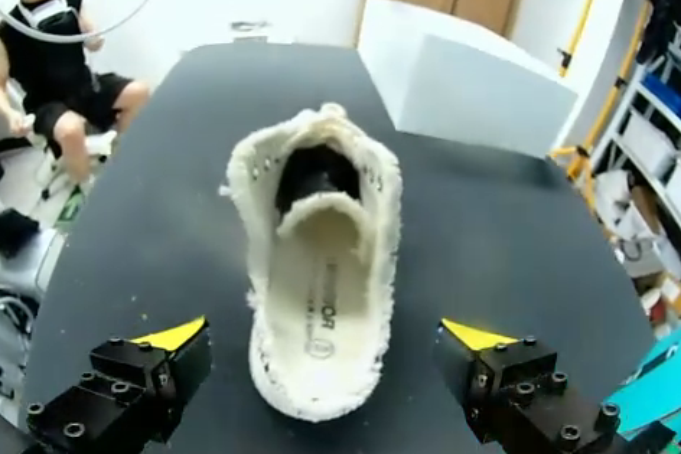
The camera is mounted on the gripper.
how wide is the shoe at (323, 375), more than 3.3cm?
yep
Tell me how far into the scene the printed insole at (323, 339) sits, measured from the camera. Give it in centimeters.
16.9cm
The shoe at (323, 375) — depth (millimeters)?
152mm
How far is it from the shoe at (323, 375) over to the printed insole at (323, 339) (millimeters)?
23mm
